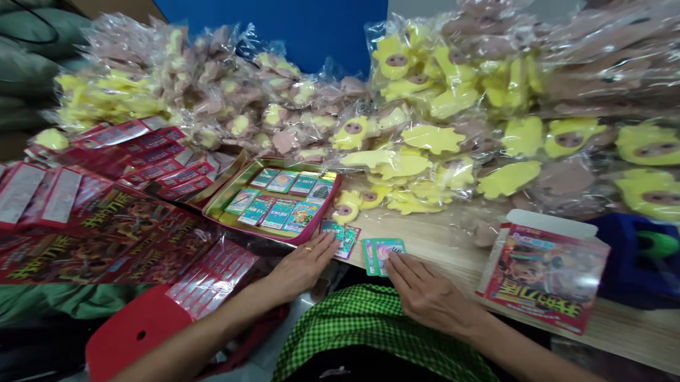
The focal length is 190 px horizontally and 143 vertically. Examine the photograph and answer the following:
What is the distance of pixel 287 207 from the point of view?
431 millimetres

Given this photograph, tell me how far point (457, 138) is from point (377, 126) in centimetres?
15.4

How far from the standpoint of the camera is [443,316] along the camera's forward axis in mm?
245

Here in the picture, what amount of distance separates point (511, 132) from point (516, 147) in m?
0.04

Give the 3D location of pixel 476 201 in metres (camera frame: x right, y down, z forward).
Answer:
(0.270, 0.030, 0.401)

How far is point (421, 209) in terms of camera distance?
0.40 m

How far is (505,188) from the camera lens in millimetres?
361

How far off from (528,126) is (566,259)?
0.30 m

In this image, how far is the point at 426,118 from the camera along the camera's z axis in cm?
39.2

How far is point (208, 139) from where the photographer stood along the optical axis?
501 mm

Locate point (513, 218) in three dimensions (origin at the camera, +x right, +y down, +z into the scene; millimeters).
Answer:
(289, 62, 340)

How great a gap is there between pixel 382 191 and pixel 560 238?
0.903 feet

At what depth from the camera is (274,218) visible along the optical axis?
1.353 ft

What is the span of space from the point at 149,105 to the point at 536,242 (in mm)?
1024

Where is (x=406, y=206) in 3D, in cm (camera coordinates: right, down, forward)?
(13.4, 4.2, 40.1)

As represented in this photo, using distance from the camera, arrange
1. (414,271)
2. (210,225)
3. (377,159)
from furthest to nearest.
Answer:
(210,225), (377,159), (414,271)

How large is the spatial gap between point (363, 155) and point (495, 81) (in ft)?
0.88

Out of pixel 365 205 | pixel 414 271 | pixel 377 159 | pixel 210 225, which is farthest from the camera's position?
pixel 210 225

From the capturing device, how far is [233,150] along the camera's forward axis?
54.5 cm

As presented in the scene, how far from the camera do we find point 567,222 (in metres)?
0.33

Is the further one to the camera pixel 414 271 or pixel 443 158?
pixel 443 158

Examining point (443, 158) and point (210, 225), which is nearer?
point (443, 158)

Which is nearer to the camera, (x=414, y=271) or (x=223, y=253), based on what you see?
(x=414, y=271)
